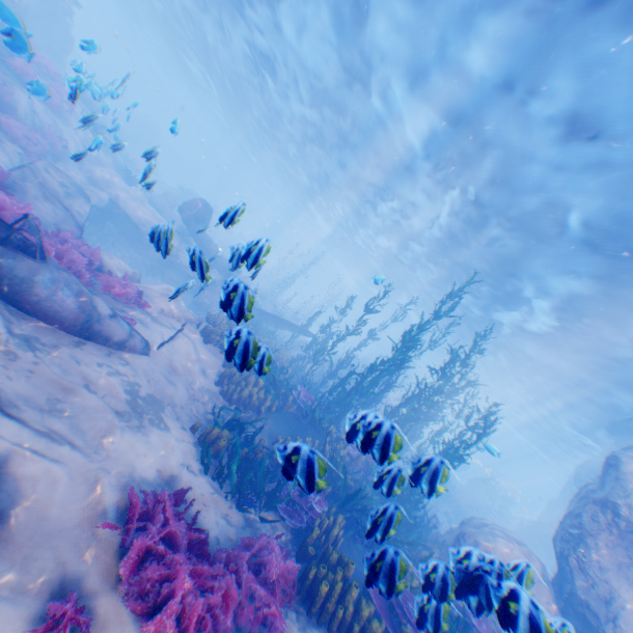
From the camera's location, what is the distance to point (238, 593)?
13.3 ft

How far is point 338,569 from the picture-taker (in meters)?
5.72

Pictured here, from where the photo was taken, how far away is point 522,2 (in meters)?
8.25

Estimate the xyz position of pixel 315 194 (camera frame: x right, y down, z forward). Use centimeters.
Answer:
(-9, -1337, 3617)

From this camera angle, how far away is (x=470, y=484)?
109 ft

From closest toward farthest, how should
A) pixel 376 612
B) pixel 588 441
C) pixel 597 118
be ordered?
pixel 376 612 → pixel 597 118 → pixel 588 441

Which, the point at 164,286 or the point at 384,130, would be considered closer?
the point at 164,286

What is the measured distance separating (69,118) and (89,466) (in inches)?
813

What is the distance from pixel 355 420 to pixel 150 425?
429 centimetres

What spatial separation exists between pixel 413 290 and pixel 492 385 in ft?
51.1

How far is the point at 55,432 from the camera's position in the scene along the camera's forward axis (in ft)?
15.0

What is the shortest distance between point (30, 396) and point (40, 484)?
55.2 inches

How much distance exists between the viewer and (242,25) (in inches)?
797

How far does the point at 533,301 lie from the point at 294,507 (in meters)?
17.3

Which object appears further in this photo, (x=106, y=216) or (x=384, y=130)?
(x=106, y=216)

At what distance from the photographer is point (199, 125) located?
63.0m

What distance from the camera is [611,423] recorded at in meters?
19.4

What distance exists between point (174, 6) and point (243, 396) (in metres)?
33.8

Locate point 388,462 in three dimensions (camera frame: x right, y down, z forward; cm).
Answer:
(74, 150, 345)

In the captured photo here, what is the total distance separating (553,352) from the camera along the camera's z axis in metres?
21.0

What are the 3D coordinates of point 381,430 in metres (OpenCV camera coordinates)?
(0.66, 1.15, 3.41)

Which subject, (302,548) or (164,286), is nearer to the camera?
(302,548)

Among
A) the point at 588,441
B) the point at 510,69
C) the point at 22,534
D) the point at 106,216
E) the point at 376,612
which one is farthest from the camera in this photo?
the point at 588,441
